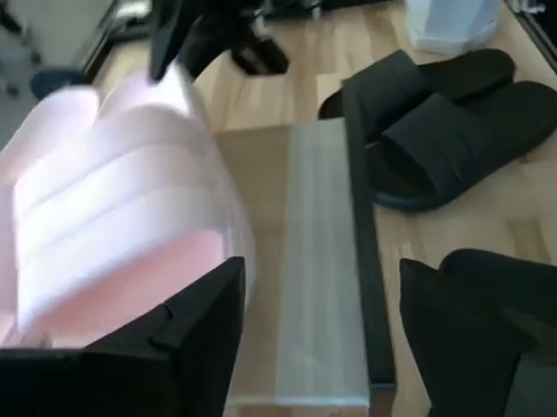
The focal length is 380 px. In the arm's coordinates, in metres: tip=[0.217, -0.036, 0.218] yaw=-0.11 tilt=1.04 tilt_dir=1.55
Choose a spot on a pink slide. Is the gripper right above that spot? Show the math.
Pink slide: at (94, 220)
Where the gripper would land: (346, 366)
Error right in the picture: about -0.122 m
Error up in the picture: about 0.066 m
Picture right, in the arm's axes = (cos(yaw), sin(yaw)) = (cos(-0.11), sin(-0.11)) = (0.994, -0.110)
Picture up, in the arm's axes = (-sin(yaw), cos(yaw)) = (0.110, 0.994)
Move = error right * picture right + error up * picture up = -0.122 * (0.994, -0.110) + 0.066 * (0.110, 0.994) = (-0.114, 0.079) m
Target = tip + move = (0.217, -0.036) + (-0.114, 0.079) = (0.103, 0.043) m
Length of the move = sqrt((-0.114)^2 + 0.079^2) = 0.139 m
Lined up (within 0.02 m)? 0.139 >= 0.02, so no
